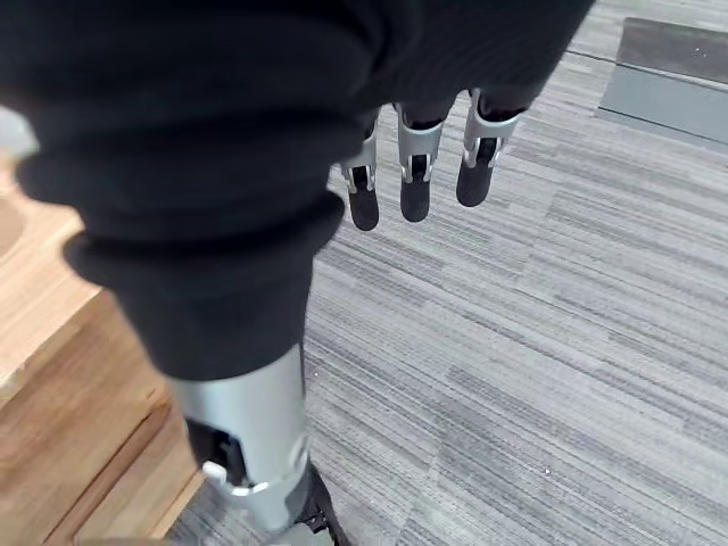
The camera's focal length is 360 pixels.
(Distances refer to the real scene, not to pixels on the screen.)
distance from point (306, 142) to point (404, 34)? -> It comes to 3.9 cm.
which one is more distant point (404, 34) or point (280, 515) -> Point (280, 515), by depth.
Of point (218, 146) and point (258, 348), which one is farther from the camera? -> Point (258, 348).
